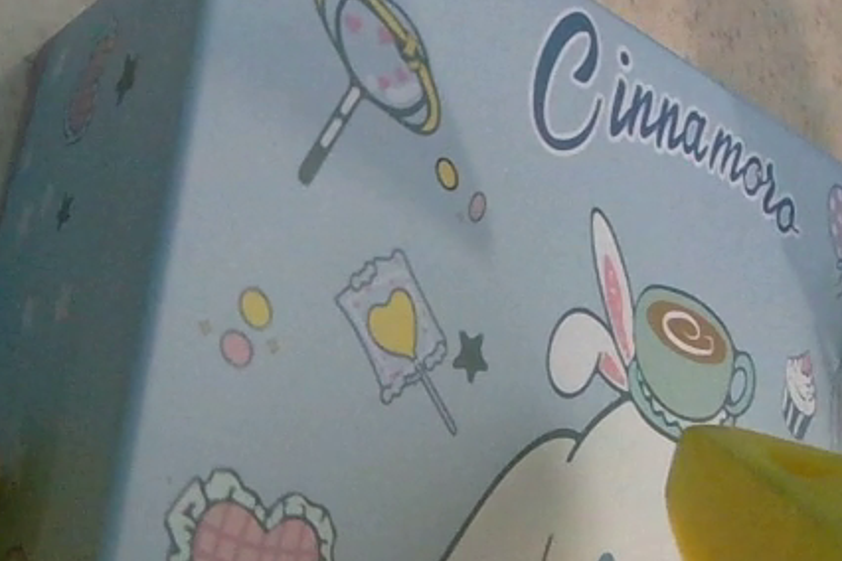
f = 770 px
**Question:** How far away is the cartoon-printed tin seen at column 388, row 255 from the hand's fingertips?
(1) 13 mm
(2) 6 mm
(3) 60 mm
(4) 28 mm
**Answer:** 4

